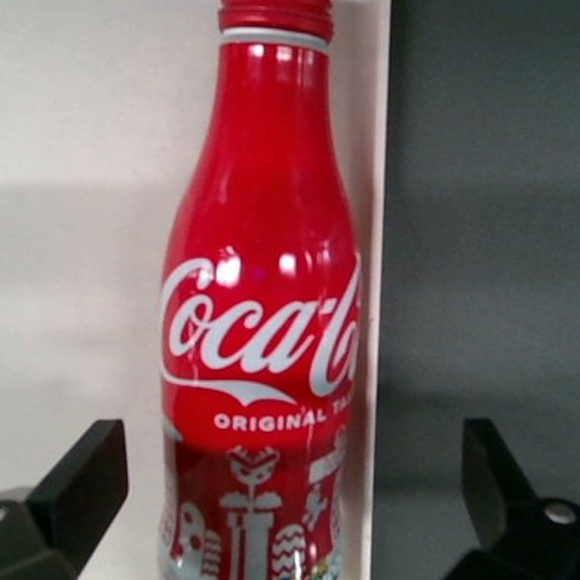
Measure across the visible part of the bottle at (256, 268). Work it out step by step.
Physical size ~ 5.0 cm
Opposite edges: (164, 268), (359, 269)
Size in pixels = sqrt((359 - 164)**2 + (269 - 268)**2) = 195 px
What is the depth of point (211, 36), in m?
0.171
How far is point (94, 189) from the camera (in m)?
0.177
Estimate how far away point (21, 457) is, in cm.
18.9
